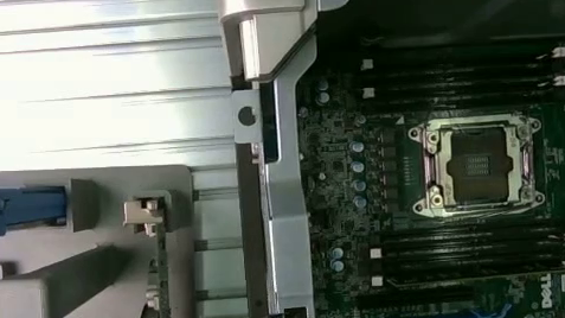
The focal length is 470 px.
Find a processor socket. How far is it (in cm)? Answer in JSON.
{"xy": [477, 156], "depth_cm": 34.6}
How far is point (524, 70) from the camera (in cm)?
34.4
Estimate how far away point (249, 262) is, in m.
0.353
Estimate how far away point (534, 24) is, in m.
0.314
